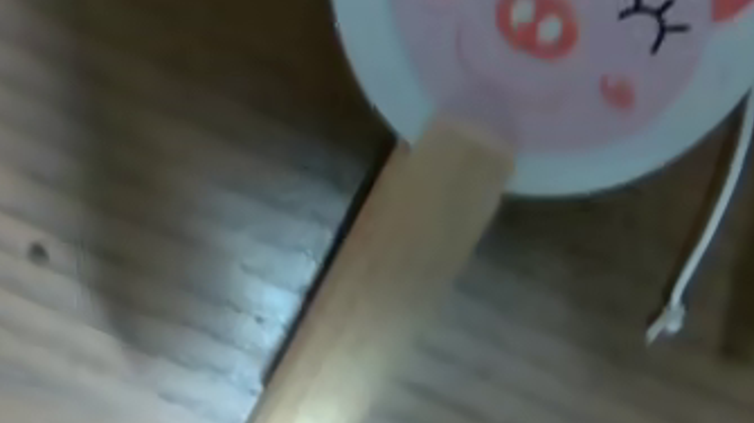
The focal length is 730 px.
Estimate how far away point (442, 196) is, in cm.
8.7
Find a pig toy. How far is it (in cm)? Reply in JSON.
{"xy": [566, 14], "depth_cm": 7.9}
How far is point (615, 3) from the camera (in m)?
0.08
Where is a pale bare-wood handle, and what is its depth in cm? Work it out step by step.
Position in the image: (374, 307)
Endpoints: (325, 281), (415, 334)
Size in the image = √((415 - 325)² + (334 - 281)²) = 104 px
True size ≈ 1.4 cm
Depth = focal length × true size / size in the image = 730 × 1.4 / 104 = 9.8 cm
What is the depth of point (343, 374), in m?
0.10
